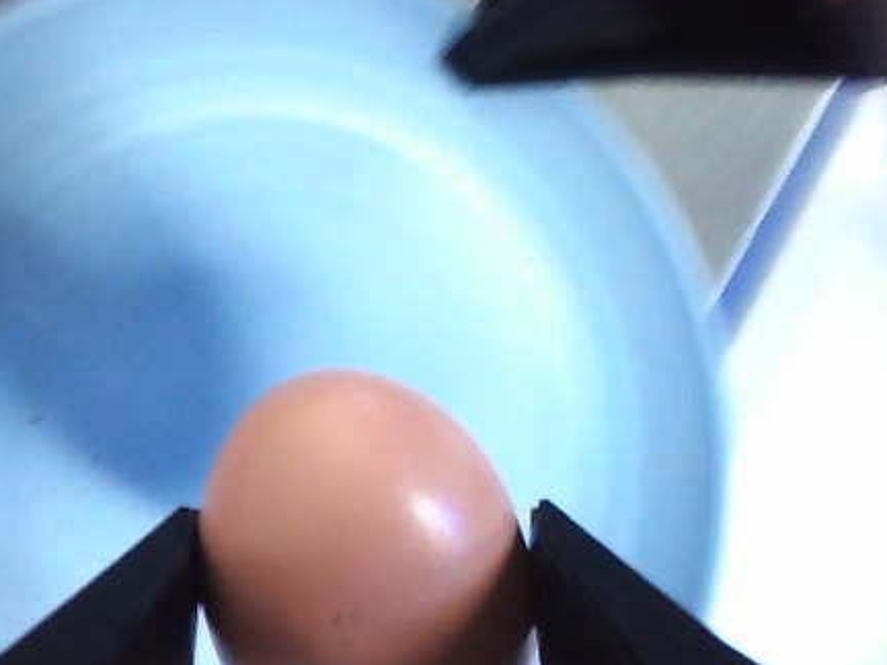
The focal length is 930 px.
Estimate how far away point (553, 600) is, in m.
0.104
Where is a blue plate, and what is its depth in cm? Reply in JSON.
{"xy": [196, 177], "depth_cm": 21.4}
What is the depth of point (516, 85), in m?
0.189
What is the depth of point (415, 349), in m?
0.234
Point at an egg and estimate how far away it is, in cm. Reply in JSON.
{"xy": [368, 592], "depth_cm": 9.8}
